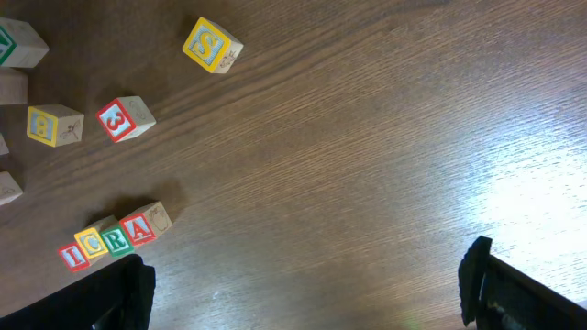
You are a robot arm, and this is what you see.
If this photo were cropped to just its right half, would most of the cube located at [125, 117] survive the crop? no
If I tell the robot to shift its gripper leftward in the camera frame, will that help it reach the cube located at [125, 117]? yes
